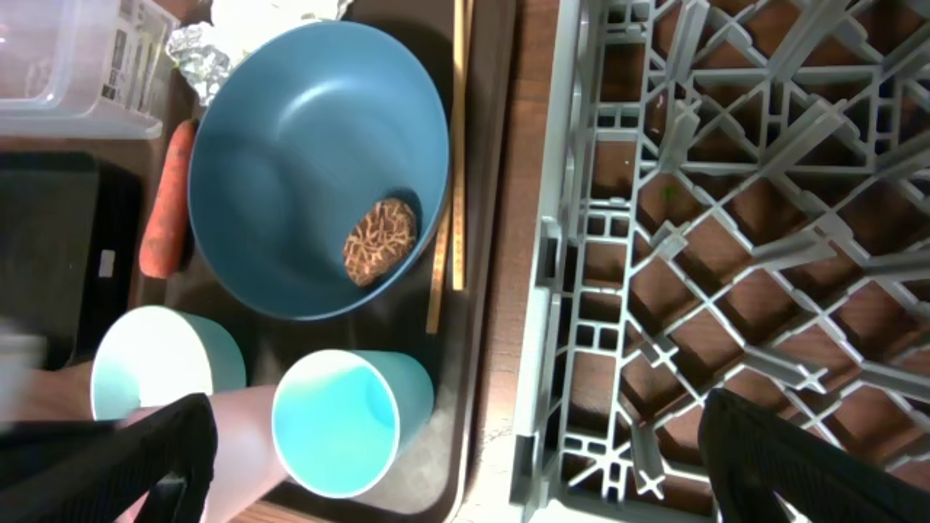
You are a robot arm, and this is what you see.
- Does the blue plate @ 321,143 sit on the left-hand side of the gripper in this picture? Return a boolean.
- true
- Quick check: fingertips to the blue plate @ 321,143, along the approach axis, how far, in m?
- 0.294 m from the fingertips.
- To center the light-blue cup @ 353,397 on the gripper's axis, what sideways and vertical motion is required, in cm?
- Move 7.3 cm to the left and 14.5 cm down.
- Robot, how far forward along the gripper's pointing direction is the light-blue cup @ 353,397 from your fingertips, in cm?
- 17.8 cm.
